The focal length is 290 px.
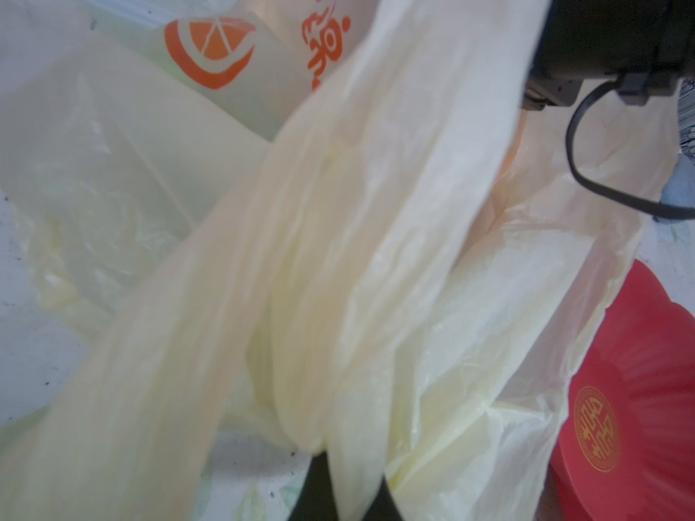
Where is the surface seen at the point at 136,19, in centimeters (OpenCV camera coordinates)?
(-13.3, -14.2, 18.0)

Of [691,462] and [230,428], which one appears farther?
[691,462]

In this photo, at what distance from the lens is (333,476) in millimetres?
67

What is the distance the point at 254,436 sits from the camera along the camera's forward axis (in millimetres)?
148

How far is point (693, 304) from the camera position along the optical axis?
0.403m

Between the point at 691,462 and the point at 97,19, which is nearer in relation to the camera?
the point at 97,19

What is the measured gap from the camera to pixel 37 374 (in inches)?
4.83

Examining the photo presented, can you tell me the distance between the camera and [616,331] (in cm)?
28.0

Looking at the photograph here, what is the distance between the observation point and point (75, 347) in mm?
129

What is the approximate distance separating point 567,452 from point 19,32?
0.435m

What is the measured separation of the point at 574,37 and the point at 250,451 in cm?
21.7

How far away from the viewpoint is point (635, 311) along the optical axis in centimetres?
27.0

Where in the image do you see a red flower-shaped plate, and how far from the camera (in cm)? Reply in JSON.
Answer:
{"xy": [661, 406], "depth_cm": 27.8}

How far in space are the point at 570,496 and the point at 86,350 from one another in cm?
25.3

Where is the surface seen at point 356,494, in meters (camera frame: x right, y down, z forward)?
(0.002, 0.048, 0.065)

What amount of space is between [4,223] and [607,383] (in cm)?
43.7

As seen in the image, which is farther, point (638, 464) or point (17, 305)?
point (638, 464)

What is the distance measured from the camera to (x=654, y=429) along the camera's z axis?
276 mm
